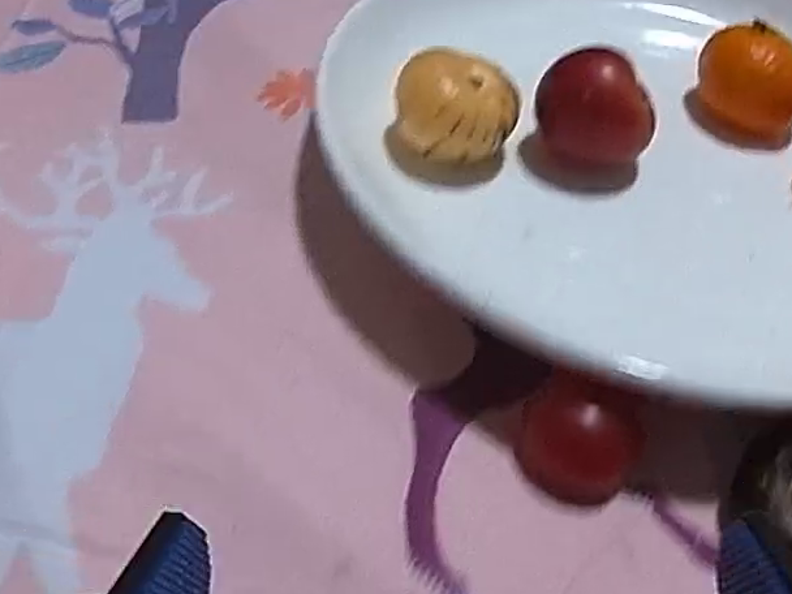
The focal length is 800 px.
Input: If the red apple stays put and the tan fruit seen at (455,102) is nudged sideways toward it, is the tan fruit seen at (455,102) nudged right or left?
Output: Right
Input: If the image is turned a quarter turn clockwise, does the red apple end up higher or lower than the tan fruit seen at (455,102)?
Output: Lower
